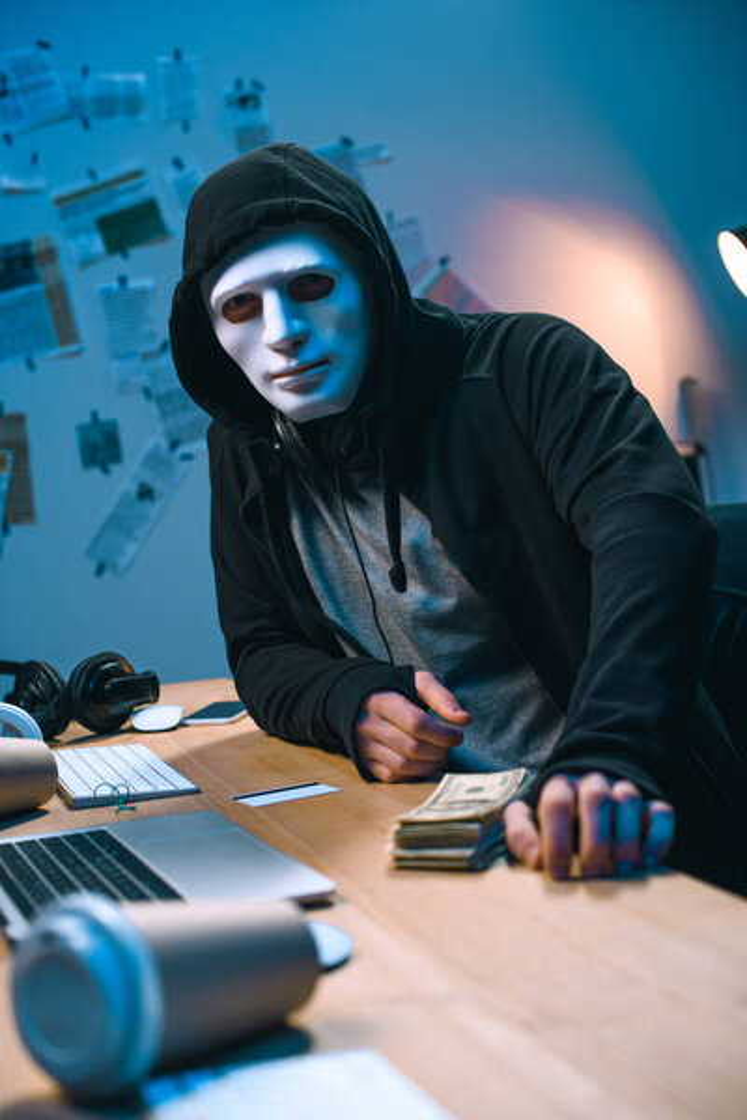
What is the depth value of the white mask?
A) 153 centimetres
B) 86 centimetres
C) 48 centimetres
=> A) 153 centimetres
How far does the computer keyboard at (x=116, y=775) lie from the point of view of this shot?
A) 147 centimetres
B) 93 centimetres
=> A) 147 centimetres
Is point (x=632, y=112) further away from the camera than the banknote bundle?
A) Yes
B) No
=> A) Yes
